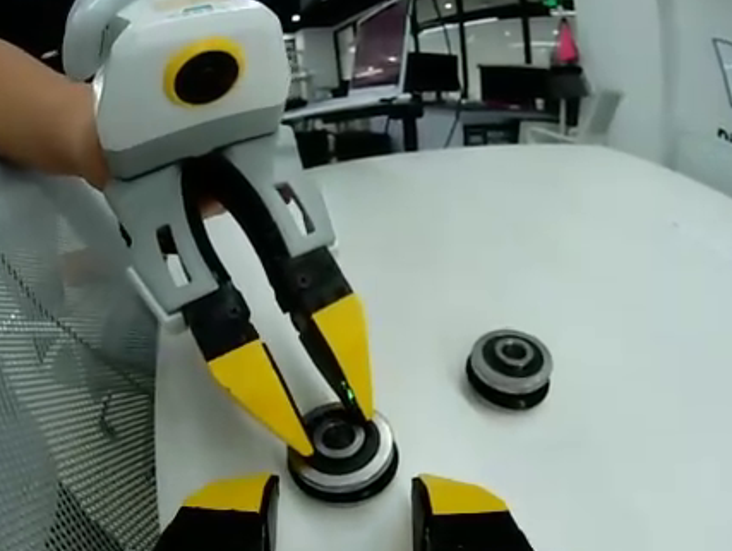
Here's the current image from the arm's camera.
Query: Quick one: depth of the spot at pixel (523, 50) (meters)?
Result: 2.661
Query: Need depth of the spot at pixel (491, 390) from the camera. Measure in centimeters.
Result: 15.4
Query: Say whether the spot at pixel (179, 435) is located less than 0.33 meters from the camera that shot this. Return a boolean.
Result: true
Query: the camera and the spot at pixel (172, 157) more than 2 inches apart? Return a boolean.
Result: true
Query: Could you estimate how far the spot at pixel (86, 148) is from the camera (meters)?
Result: 0.133
